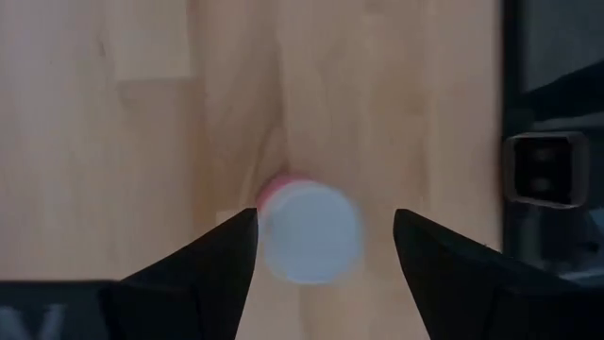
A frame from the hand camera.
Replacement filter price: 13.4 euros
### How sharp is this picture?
Blurry and soft

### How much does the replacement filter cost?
13.4 euros

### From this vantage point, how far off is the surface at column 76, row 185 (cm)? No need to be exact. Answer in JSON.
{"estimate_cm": 17}

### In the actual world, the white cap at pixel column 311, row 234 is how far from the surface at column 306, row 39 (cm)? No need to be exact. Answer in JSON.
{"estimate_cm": 13}

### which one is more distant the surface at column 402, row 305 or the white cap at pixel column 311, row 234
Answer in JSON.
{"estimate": "surface at column 402, row 305"}

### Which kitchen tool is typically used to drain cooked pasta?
A colander

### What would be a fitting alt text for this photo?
A round, pale-topped object sits on a wooden surface between two dark gripper fingers.

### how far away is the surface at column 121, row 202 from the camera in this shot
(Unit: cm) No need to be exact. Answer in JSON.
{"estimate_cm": 17}

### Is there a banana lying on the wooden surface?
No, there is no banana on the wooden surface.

